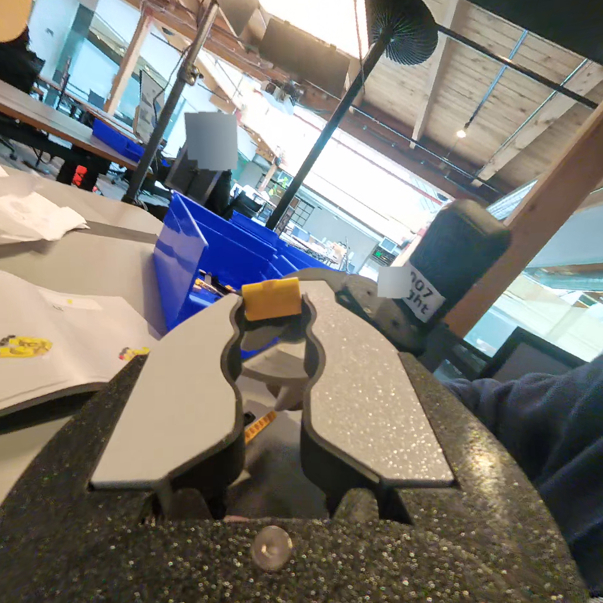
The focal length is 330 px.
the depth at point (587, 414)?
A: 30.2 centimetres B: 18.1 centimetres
A: 30.2 centimetres
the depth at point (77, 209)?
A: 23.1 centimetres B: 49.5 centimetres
B: 49.5 centimetres
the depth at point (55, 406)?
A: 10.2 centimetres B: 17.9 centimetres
B: 17.9 centimetres
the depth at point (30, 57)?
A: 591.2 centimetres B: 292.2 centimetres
B: 292.2 centimetres
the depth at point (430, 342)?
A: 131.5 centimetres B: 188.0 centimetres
A: 131.5 centimetres
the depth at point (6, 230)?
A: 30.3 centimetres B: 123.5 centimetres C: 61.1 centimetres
A: 30.3 centimetres
